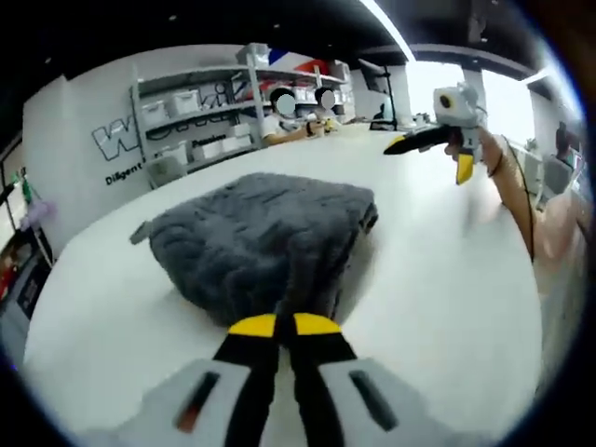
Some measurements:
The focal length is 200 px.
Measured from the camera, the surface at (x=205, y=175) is 736mm away.
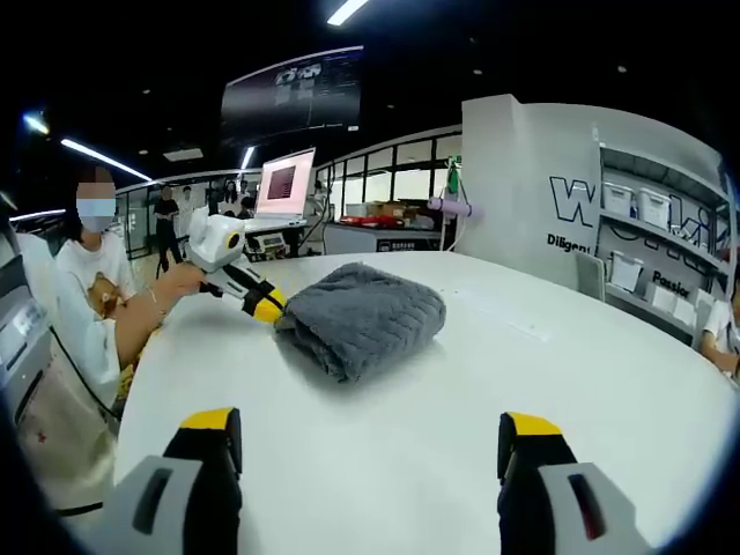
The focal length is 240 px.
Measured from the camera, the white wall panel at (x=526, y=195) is 2019mm away.
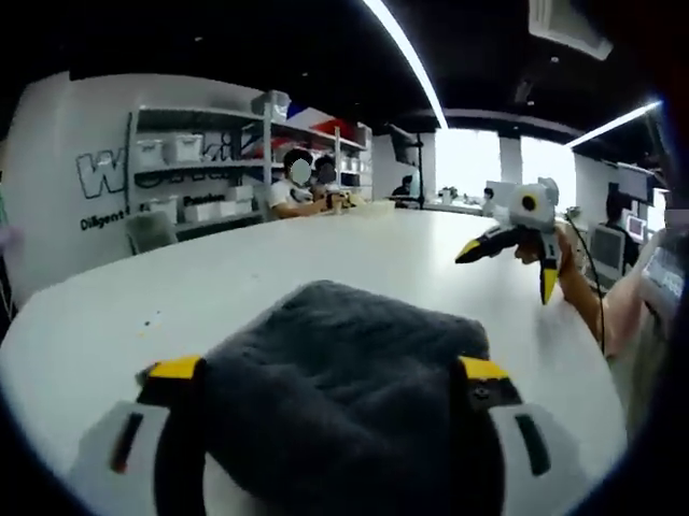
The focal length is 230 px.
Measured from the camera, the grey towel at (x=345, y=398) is 99mm away.
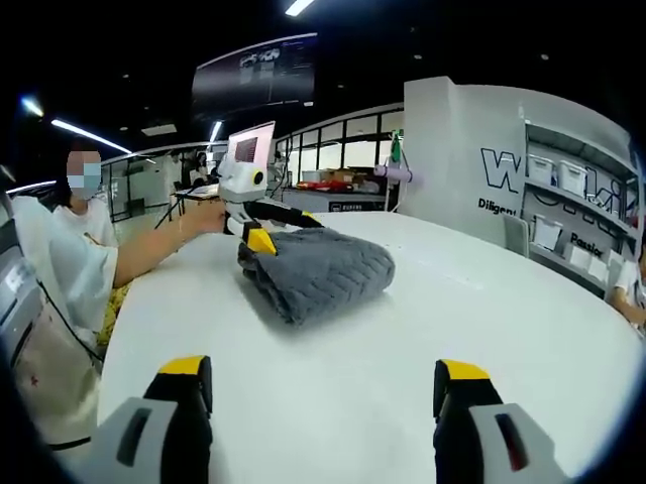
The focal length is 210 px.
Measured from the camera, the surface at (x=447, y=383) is 74mm away.
